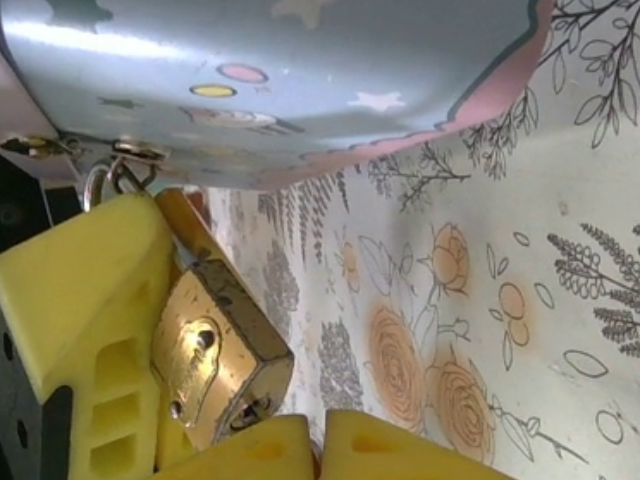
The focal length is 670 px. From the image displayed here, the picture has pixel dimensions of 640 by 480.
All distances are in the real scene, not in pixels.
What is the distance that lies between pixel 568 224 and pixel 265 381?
2.39 inches

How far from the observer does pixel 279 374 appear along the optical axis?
0.379 feet

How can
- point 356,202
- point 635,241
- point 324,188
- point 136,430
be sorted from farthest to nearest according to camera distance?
point 324,188, point 356,202, point 136,430, point 635,241

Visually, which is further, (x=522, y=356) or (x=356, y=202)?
(x=356, y=202)

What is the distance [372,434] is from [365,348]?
0.151m

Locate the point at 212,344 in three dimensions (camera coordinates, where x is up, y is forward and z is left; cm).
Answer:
(-1.8, 11.8, 1.9)

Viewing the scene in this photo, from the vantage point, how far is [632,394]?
11.4 centimetres

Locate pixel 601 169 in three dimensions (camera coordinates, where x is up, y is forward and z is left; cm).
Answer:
(1.2, 11.2, -4.7)

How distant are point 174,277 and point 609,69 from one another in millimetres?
85

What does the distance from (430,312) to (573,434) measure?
5.7 centimetres

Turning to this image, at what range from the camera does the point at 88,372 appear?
0.417 ft

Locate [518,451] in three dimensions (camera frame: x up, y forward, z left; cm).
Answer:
(-4.6, 15.0, -4.3)

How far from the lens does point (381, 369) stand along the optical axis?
223 mm

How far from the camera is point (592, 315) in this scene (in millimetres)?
120

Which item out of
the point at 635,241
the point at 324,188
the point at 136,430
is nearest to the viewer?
the point at 635,241

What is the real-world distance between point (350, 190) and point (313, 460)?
155 mm

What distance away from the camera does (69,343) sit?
0.401 feet

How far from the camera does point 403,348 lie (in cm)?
20.3

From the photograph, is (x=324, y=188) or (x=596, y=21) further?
(x=324, y=188)

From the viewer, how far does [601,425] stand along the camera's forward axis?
0.402ft

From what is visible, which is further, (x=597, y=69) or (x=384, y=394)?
(x=384, y=394)

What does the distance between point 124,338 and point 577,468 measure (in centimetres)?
9.0

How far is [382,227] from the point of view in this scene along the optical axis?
0.204 m
